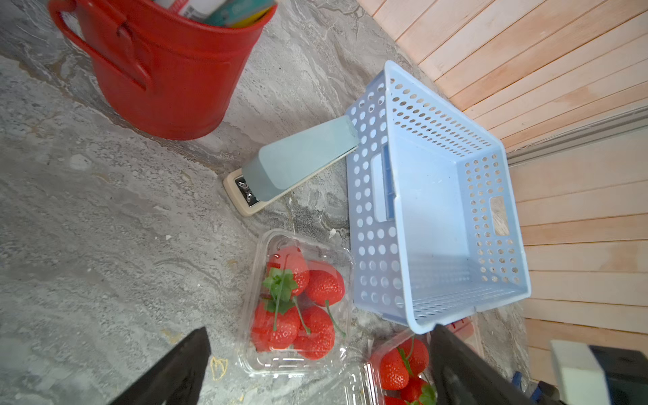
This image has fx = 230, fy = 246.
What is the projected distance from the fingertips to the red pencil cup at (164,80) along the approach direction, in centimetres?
About 7.6 cm.

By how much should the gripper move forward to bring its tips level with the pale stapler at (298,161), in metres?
About 0.110 m.

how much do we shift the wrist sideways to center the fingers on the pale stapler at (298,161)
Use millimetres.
16 mm to the left.

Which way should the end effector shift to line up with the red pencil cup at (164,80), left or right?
Left.

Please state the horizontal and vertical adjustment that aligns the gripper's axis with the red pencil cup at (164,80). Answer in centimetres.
8.3 cm to the left; 9.0 cm up.

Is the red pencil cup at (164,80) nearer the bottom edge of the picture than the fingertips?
No.

